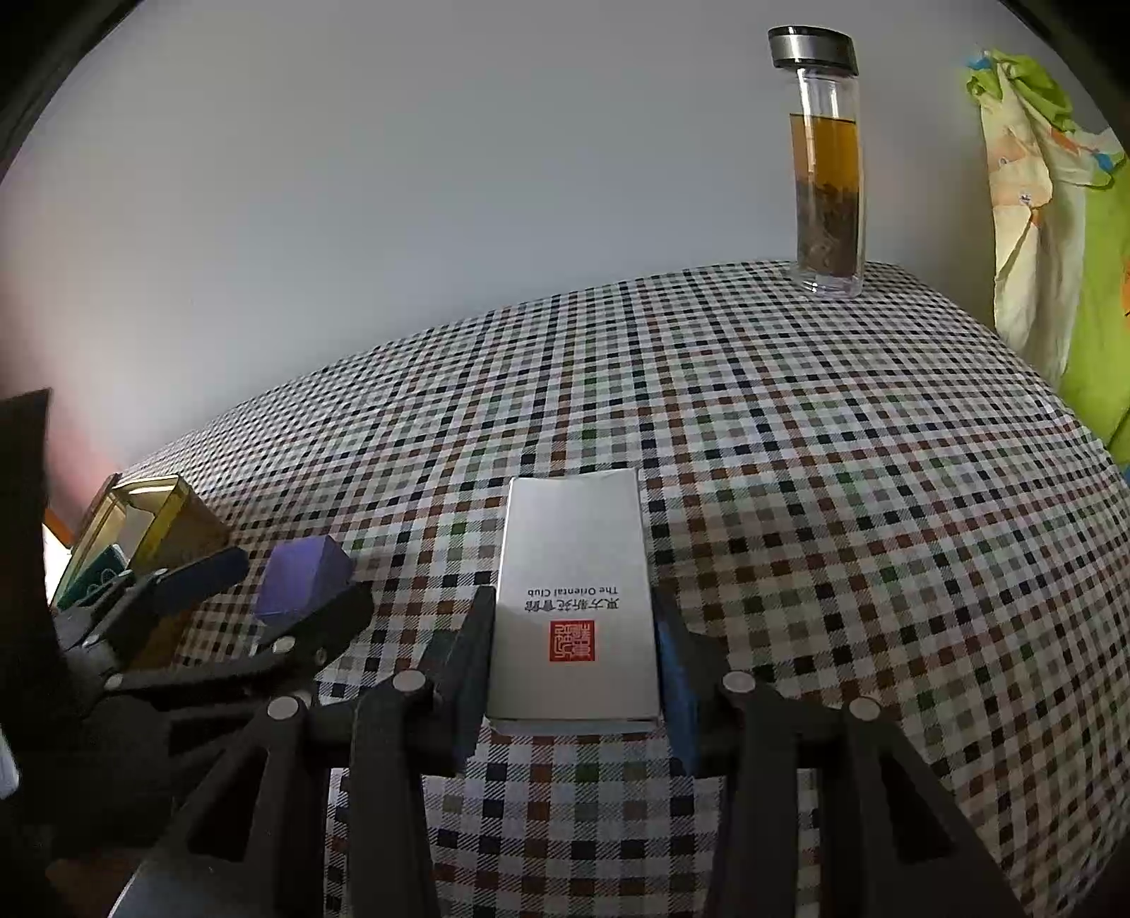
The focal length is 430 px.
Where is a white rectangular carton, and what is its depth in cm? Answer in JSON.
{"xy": [576, 601], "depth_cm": 9.8}
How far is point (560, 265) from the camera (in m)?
0.292
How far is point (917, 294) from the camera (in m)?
0.229
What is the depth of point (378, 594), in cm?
14.9
